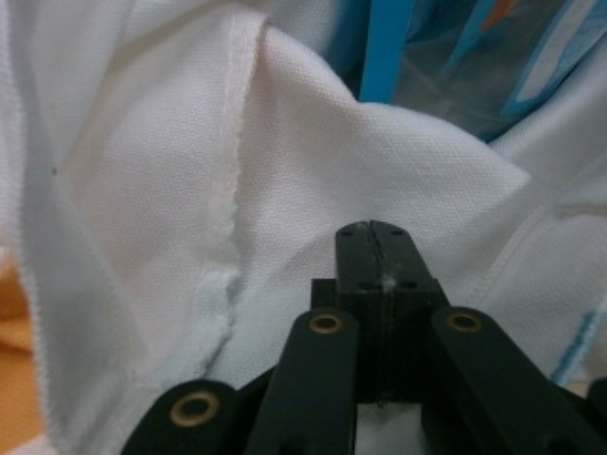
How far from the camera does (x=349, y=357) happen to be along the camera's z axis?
0.063 m

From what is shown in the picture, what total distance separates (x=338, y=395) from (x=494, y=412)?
2.0 centimetres

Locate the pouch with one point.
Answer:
(465, 57)

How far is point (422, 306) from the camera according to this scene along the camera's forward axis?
0.078 m

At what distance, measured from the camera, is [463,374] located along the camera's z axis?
0.057 m

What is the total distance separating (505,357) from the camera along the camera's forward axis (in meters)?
0.060

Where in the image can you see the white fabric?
(296, 143)

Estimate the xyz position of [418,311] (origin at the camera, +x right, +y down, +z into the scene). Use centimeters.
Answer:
(2.2, 1.6, 7.8)

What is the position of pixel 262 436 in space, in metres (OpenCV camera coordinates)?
(-0.005, 0.025, 0.050)

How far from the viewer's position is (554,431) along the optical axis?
0.046 metres

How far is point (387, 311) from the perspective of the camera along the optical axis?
7.9 cm

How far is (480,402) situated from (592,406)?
0.017 meters

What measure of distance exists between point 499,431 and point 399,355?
33 millimetres

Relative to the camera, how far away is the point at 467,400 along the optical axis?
56 mm

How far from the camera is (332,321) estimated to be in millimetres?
74
